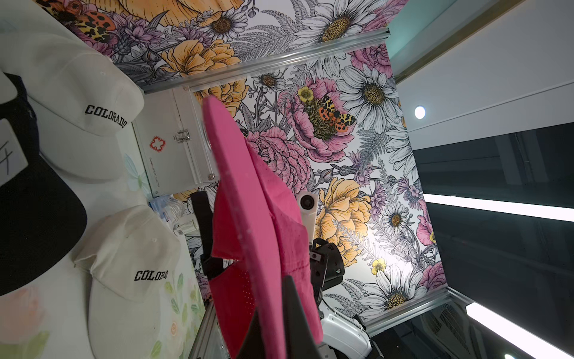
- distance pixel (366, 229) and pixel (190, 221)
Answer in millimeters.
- 658 millimeters
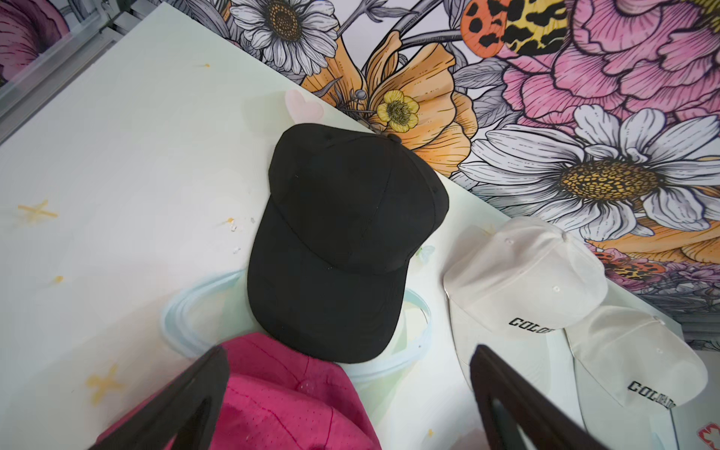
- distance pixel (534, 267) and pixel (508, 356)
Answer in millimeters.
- 128 millimeters
